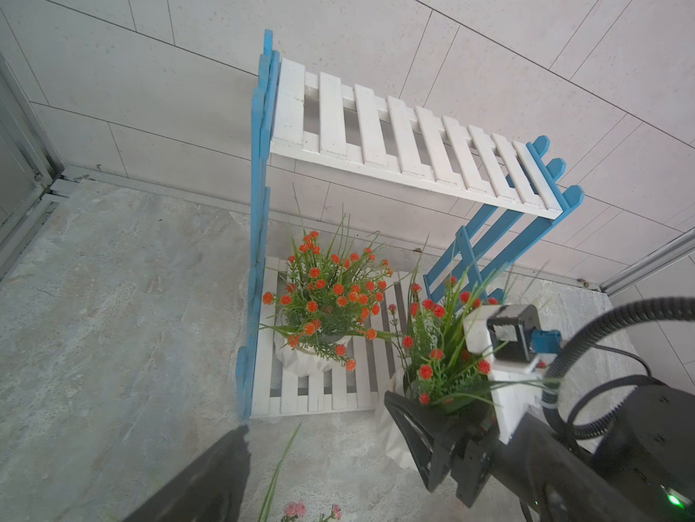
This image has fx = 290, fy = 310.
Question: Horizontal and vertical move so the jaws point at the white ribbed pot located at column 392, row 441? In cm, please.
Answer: Right by 0.2cm; down by 26.4cm

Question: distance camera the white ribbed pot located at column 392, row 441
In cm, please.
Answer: Approx. 37.2cm

